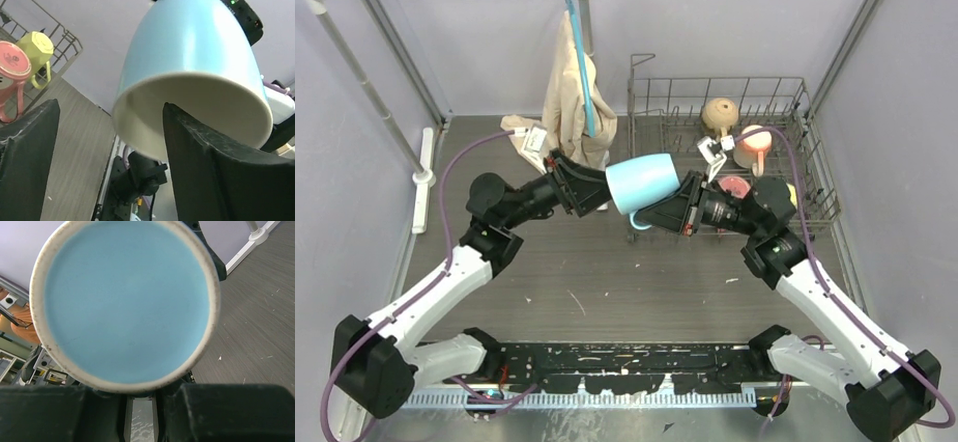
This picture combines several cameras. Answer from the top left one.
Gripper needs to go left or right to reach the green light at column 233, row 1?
It's right for the green light at column 233, row 1.
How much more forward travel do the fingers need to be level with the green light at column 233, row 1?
About 178 millimeters along the axis.
